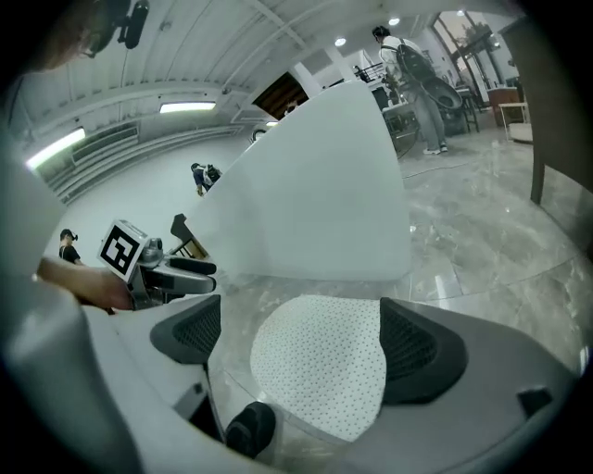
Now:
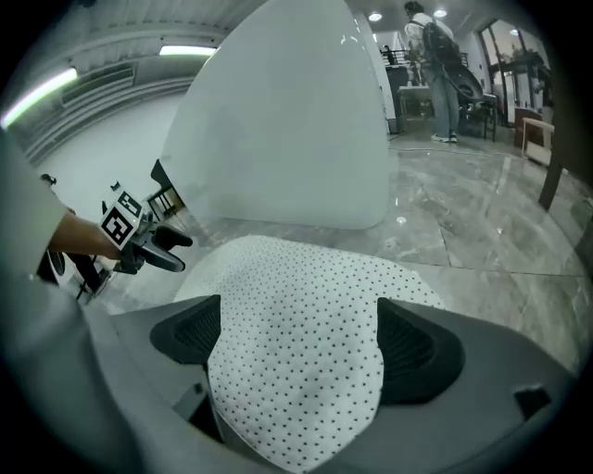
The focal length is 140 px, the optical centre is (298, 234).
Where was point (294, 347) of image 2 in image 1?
[377, 373]
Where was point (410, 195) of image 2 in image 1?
[424, 236]
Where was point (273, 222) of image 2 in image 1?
[320, 280]
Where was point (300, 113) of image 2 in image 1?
[348, 210]
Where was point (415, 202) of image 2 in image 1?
[430, 243]
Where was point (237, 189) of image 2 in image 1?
[284, 257]
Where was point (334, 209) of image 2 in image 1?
[374, 269]
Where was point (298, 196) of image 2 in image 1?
[345, 263]
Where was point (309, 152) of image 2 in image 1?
[354, 235]
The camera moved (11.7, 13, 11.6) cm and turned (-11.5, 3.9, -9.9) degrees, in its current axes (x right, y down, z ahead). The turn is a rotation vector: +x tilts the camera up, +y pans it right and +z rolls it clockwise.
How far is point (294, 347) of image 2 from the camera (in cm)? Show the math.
Match in image 1: (377, 373)
Lens distortion: too large to triangulate
Depth by eye ≈ 17.6 cm
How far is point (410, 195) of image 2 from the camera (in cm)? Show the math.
Match in image 1: (424, 236)
Lens distortion: too large to triangulate
Depth by eye ≈ 38.9 cm
